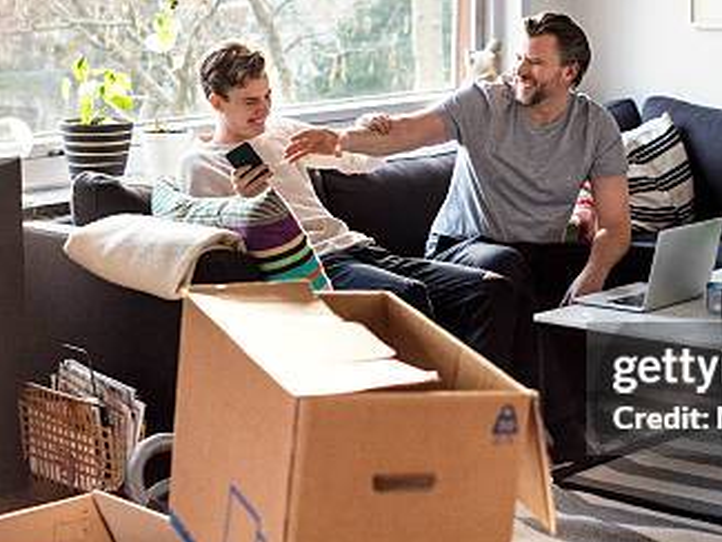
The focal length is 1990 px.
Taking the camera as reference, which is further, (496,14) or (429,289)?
(496,14)

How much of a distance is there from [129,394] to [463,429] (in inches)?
83.6

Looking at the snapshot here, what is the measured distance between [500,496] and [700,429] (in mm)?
2937

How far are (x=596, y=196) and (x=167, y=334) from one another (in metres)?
1.34

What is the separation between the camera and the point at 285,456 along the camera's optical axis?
8.41ft

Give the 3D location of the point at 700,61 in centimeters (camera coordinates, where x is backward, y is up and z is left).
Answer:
(-680, 72, -117)

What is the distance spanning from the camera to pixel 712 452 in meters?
5.28

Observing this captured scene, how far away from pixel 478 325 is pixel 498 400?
2482 millimetres

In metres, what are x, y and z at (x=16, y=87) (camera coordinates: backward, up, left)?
(-5.39, 0.49, 0.92)

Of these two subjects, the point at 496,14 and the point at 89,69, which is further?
the point at 496,14

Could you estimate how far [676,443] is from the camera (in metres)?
5.37

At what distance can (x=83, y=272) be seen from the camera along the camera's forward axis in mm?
4910

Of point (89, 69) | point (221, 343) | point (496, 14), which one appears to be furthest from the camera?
point (496, 14)

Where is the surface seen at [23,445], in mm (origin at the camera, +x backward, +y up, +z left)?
(-4944, -428, 829)

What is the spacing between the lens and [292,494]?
8.37 feet

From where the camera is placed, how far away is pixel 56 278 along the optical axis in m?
4.98

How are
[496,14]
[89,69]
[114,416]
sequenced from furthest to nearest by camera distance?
[496,14], [89,69], [114,416]

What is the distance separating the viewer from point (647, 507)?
4.77 m

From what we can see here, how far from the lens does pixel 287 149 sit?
4.97 meters

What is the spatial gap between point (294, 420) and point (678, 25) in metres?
4.56

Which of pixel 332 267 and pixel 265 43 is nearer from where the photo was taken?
pixel 332 267

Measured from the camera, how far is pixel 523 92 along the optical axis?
5329mm

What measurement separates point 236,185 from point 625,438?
132 cm
